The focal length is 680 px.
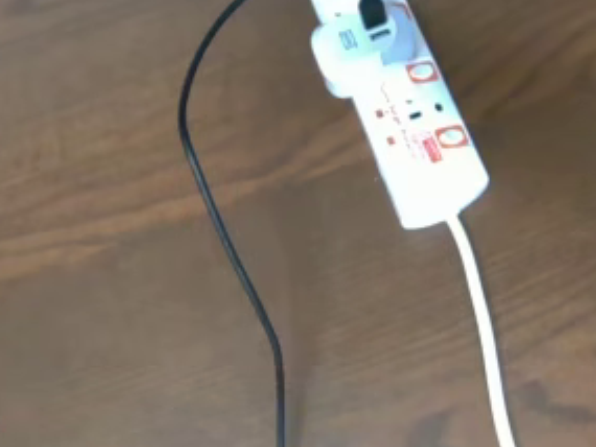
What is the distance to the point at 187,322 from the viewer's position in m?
0.479

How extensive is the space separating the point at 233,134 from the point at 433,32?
17.3 cm

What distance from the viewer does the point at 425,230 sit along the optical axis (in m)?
0.471

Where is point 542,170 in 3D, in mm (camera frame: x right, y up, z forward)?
(170, 37, 470)

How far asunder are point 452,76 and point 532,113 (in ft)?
0.210

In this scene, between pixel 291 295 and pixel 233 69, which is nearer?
pixel 291 295

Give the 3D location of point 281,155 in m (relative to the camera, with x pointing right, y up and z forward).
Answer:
(-0.012, 0.051, 0.506)

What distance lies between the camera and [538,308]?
0.442 metres

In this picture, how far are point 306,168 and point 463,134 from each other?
115 millimetres

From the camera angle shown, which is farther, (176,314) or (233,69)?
(233,69)

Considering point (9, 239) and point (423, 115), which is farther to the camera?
point (9, 239)

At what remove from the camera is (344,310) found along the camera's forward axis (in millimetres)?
464

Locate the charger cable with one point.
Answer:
(241, 268)

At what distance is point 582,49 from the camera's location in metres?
0.493

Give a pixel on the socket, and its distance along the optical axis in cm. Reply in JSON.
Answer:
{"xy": [410, 124], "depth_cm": 46.8}

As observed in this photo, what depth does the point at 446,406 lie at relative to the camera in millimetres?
434

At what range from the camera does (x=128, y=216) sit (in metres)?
0.512

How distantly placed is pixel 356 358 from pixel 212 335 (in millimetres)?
101

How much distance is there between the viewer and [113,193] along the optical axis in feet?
1.705
